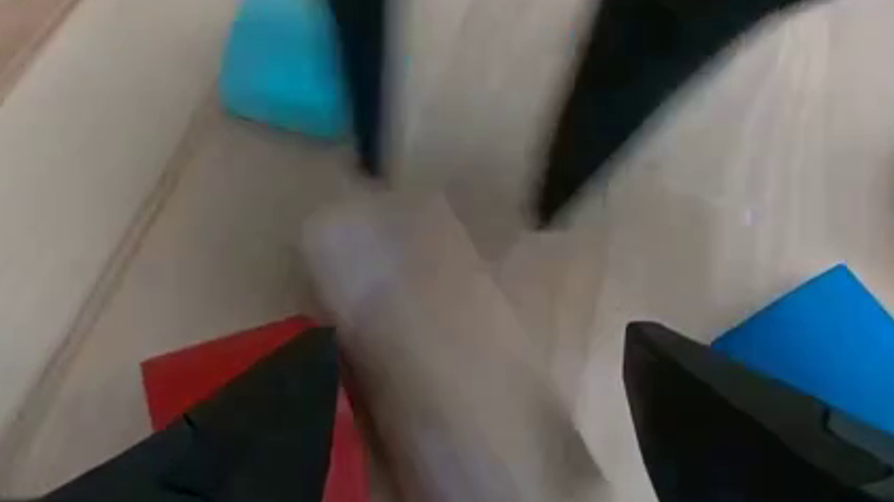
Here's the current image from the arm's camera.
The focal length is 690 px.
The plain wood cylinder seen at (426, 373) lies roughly 8mm from the fingertips.
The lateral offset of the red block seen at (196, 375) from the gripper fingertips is 44mm to the left.
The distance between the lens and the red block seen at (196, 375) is 111mm.
